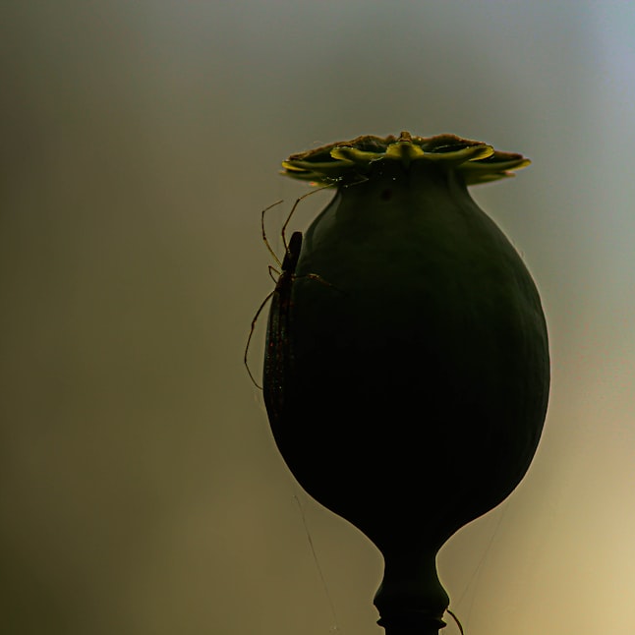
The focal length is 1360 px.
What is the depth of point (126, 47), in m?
0.18
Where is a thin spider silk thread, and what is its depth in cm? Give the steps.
Location: (317, 565)
Endpoints: (295, 494), (338, 630)
Size in the image = sqrt((338 - 295)**2 + (630 - 494)**2) = 143 px
True size ~ 1.8 cm
Distance = focal length * true size / size in the image = 1360 * 1.8 / 143 = 17.1 cm
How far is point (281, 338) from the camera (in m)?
0.11
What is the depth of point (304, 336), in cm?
11.0
